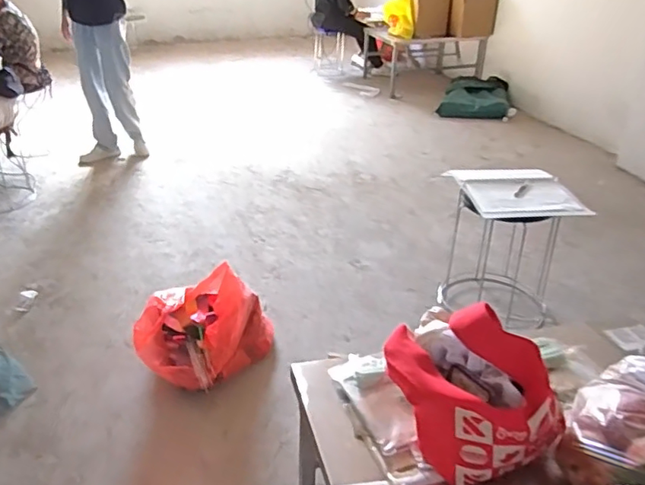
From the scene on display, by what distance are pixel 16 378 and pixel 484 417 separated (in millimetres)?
1458

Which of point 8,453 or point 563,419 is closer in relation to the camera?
point 563,419

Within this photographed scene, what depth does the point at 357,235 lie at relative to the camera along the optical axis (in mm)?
2451

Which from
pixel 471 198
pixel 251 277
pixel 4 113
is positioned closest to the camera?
pixel 471 198

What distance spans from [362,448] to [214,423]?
70.6 cm

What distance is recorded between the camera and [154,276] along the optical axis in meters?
2.116

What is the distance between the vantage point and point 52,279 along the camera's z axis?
2.061 meters

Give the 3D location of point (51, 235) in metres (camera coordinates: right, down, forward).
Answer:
(-1.234, -0.029, 2.325)

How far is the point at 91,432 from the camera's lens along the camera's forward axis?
4.706 ft

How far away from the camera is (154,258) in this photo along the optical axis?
2215 mm

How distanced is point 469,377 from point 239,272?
141.5 centimetres

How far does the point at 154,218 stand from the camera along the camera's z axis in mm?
2493

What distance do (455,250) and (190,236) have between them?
1135 mm

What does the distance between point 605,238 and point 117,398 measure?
1.722 metres

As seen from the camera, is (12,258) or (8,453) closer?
(8,453)

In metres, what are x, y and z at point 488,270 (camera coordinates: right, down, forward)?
(0.577, 0.099, 2.044)

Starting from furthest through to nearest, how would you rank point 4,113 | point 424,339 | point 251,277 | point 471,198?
point 4,113, point 251,277, point 471,198, point 424,339

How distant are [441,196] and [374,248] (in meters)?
0.497

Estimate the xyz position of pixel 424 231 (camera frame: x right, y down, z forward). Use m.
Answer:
(0.419, -0.046, 2.400)

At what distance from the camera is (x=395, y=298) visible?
2088mm

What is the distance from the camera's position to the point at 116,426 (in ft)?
4.846

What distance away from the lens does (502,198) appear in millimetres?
1708

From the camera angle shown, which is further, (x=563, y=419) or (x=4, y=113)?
(x=4, y=113)
